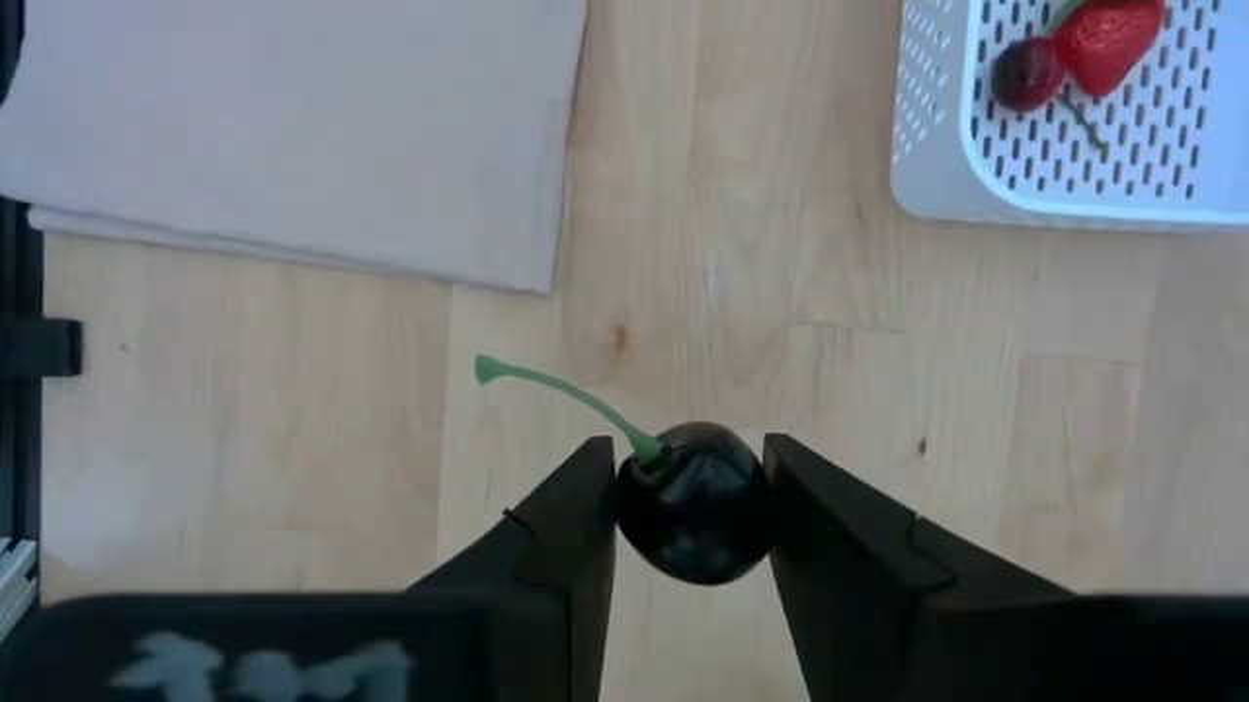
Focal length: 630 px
the dark glossy ball at 695,496 est. width	0.023 meters
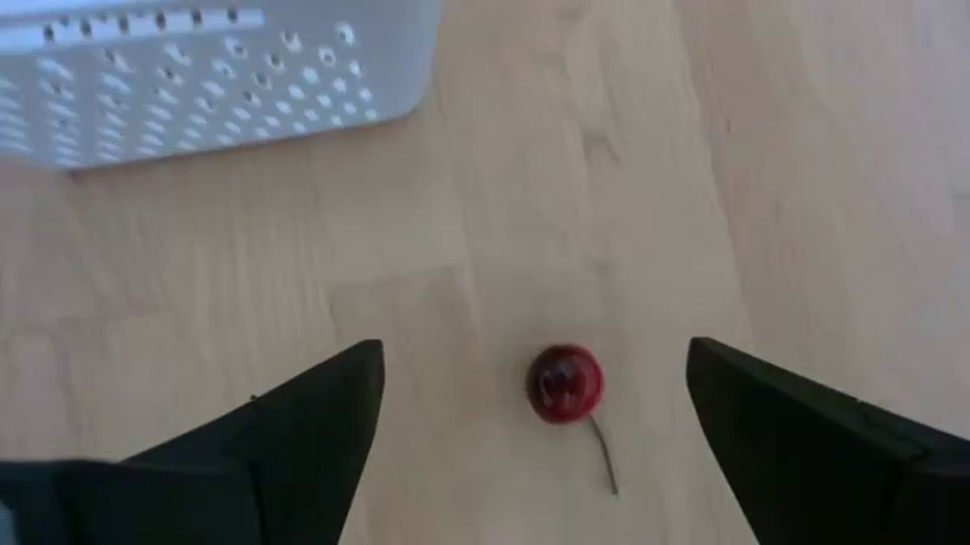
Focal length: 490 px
the dark red ball est. width	0.022 meters
